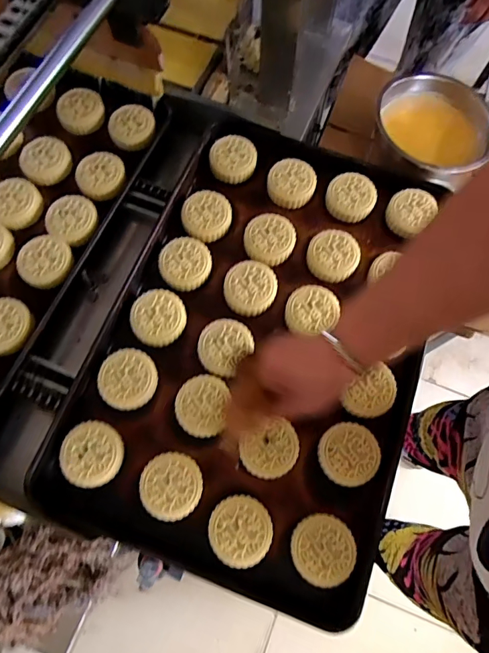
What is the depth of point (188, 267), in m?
0.58
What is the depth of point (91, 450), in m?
0.50
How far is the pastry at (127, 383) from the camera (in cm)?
53.4
